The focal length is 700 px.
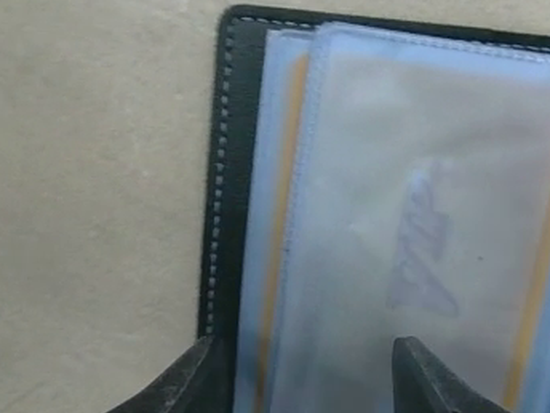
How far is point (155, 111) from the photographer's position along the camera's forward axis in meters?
0.17

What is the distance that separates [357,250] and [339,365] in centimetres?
2.7

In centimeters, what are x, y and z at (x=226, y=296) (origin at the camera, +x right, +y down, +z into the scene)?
(-1.1, 2.2, 16.4)

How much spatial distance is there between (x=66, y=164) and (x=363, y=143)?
7.3cm

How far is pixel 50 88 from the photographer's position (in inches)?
6.71

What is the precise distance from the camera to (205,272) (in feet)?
0.55

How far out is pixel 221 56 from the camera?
0.517 feet

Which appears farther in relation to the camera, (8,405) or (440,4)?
(8,405)

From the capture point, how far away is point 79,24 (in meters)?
0.17

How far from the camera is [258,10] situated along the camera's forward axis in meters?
0.16

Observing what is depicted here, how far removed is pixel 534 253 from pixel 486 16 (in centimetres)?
5.1

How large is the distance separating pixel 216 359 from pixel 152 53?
7.5 cm

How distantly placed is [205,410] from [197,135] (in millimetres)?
72

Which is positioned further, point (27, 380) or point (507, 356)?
point (27, 380)

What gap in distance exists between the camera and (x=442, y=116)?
14.4cm

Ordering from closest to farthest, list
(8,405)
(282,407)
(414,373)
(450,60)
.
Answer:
(414,373) → (450,60) → (282,407) → (8,405)

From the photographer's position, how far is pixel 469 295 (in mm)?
148

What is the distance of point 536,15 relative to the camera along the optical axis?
147mm

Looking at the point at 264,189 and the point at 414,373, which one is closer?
the point at 414,373

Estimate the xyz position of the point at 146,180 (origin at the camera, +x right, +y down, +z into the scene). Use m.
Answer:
(-0.030, -0.006, 0.168)

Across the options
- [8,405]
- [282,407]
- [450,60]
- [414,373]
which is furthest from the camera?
[8,405]

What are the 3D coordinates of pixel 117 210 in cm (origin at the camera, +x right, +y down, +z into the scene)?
(-3.8, 0.1, 17.1)

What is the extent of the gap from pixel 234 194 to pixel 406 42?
50 mm
